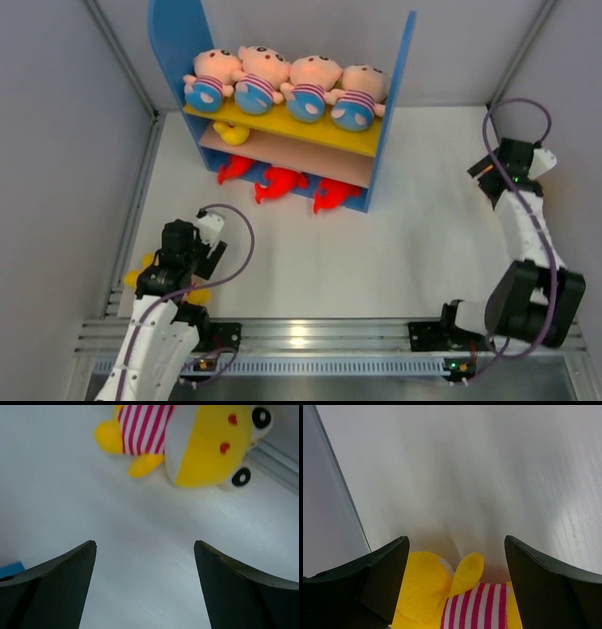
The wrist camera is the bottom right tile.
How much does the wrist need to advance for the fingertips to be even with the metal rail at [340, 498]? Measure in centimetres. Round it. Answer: The metal rail at [340, 498]: 17 centimetres.
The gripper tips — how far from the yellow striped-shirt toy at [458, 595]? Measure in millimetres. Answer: The gap is 66 millimetres.
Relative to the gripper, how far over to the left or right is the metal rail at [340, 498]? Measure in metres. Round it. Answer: Best guess: 0.23 metres to the left.
